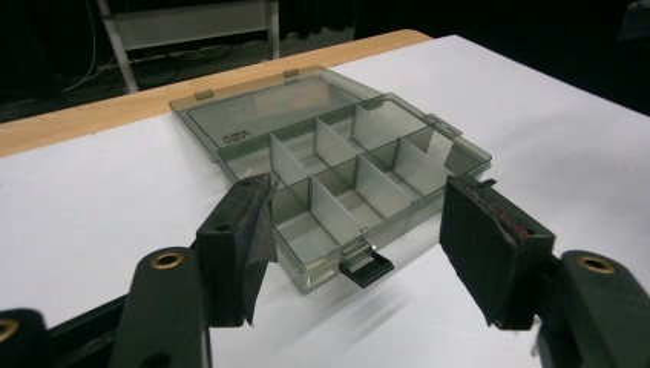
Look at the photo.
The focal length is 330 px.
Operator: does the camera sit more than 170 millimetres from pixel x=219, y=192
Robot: Yes.
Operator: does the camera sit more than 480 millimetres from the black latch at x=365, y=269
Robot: No.
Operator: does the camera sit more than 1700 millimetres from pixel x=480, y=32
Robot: No.
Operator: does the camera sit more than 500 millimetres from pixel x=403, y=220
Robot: No.
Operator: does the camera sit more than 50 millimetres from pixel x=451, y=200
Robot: Yes.
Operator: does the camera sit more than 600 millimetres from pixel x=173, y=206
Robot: No.
